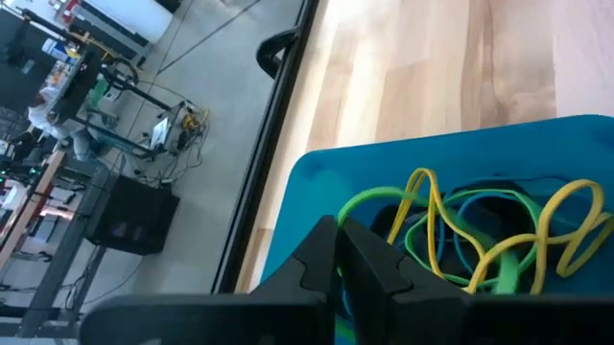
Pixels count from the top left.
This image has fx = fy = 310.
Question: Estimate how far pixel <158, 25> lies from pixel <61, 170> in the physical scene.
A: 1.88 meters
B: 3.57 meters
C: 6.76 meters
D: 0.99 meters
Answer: B

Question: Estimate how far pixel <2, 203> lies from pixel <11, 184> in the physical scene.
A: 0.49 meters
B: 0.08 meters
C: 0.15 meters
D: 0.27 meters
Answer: C

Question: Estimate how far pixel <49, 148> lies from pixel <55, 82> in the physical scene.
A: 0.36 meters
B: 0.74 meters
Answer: B

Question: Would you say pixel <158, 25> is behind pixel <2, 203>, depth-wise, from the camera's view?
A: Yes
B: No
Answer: A

